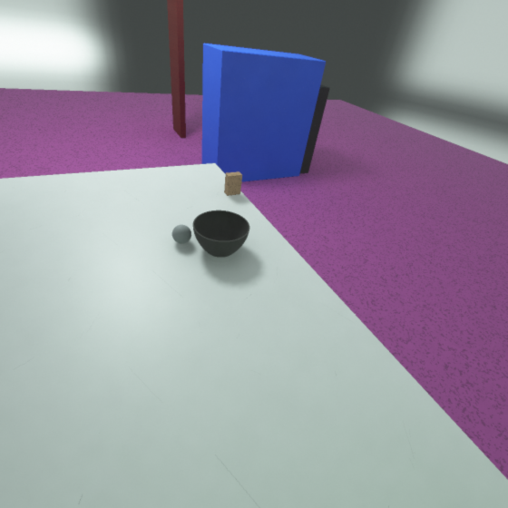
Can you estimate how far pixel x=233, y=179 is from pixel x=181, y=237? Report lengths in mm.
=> Approx. 288 mm.
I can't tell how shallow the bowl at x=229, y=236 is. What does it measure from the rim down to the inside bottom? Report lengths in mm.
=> Approx. 57 mm.
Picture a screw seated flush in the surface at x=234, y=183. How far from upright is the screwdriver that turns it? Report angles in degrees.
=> Approx. 90°.
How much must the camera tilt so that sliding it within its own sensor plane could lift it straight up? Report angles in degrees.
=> Approx. 38°.
